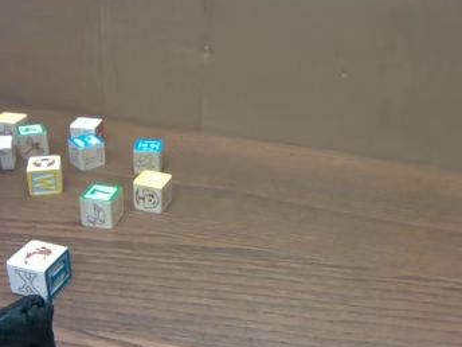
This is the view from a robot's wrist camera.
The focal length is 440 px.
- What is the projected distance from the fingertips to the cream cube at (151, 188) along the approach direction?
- 12.2 in along the approach axis.
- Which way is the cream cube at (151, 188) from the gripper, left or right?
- The answer is left.
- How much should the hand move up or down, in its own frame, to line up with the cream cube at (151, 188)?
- Go 5.3 in down.
